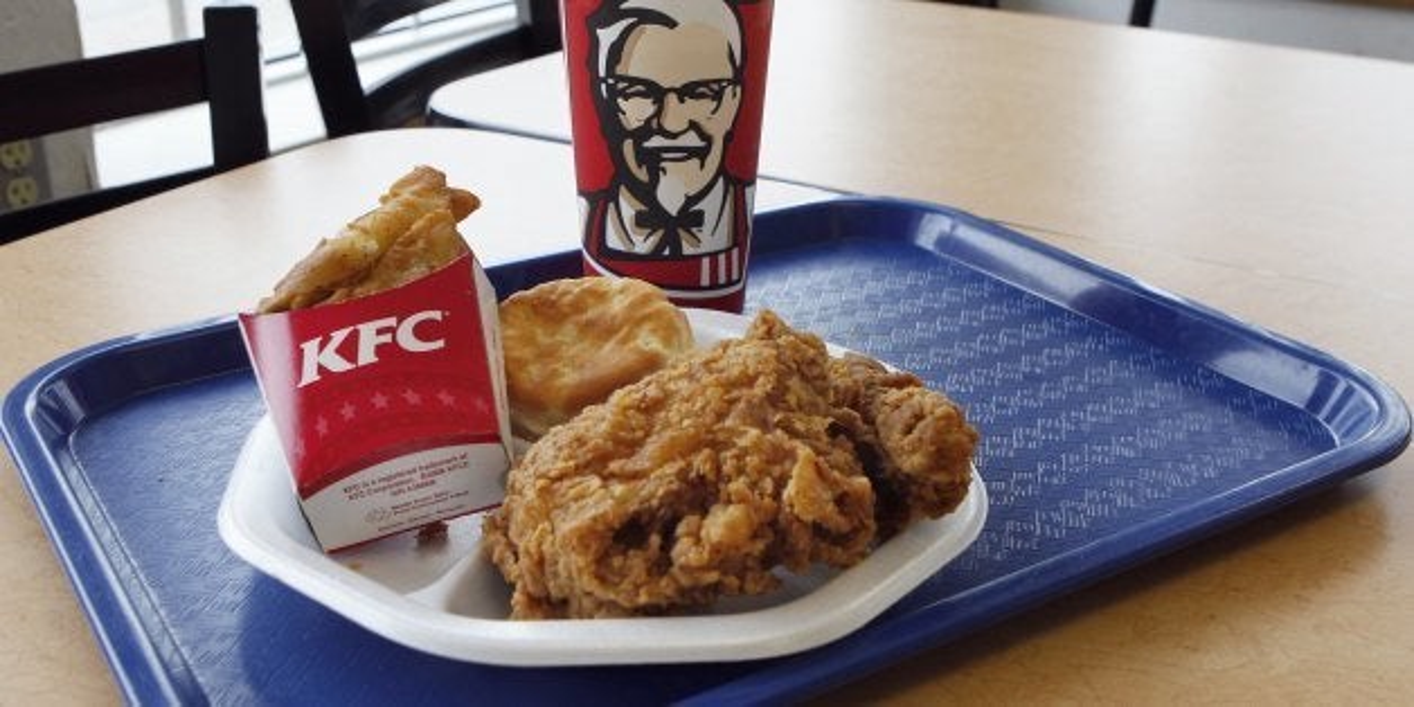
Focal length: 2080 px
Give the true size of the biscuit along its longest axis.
Around 6.8 centimeters

